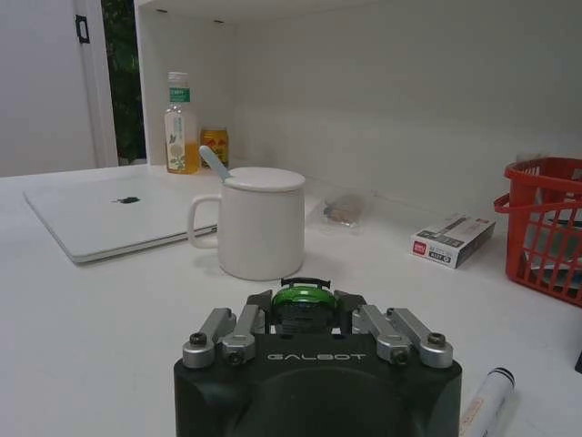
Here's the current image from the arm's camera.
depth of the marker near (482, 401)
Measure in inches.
8.1
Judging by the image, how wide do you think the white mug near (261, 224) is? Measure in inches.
4.5
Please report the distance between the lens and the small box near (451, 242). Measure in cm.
41.1
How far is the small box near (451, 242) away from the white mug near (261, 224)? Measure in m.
0.229
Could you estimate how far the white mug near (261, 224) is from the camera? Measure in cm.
33.2
